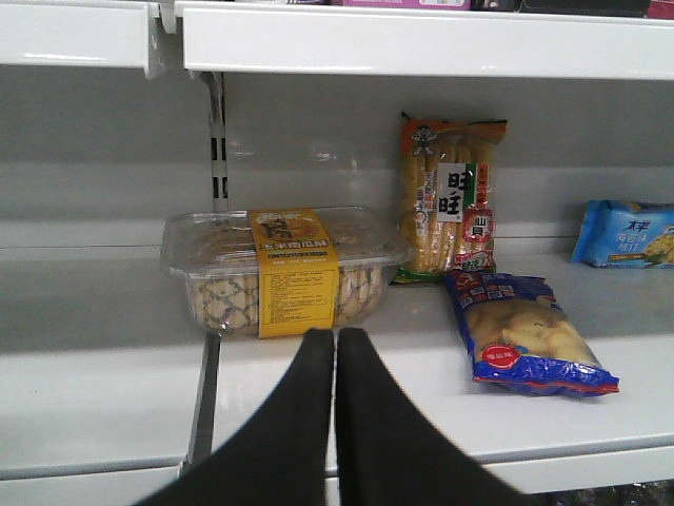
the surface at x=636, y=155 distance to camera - 72.8 cm.
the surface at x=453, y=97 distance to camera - 65.7 cm.
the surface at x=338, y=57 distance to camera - 25.7 cm.
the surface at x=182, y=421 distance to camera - 41.5 cm.
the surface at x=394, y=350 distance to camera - 50.5 cm.
